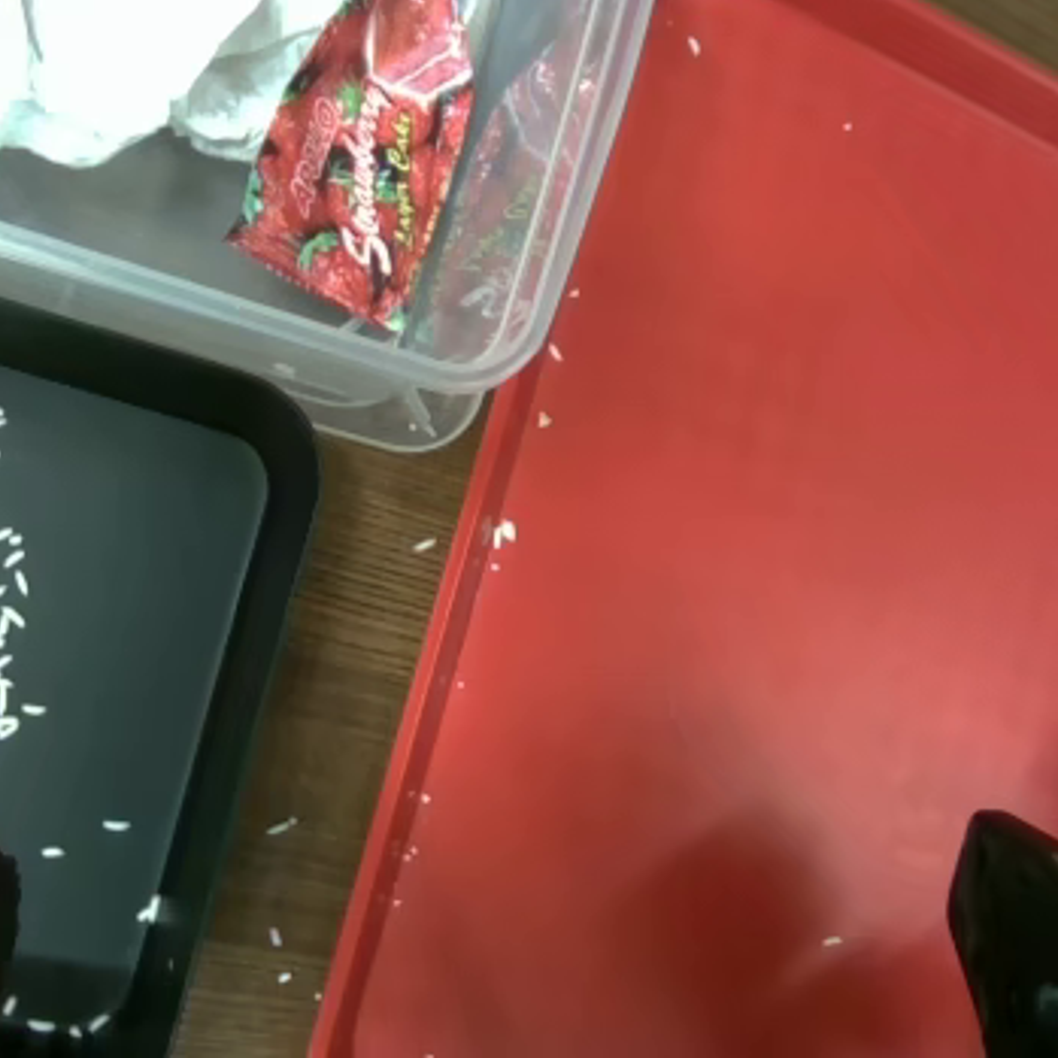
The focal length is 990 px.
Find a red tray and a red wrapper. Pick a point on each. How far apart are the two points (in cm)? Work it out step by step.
Red tray: at (841, 619), depth ≈ 33.0 cm
Red wrapper: at (371, 122), depth ≈ 27.3 cm
Difference across the image ≈ 20.9 cm
Depth difference = 33.0 − 27.3 = 5.7 cm
Distance = √(difference across the image² + depth difference²) = √(20.9² + 5.7²) = 21.7 cm
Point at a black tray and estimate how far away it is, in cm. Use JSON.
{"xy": [156, 477], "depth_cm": 26.7}
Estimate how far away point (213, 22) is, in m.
0.239
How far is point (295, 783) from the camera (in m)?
0.277
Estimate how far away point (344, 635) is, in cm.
28.3
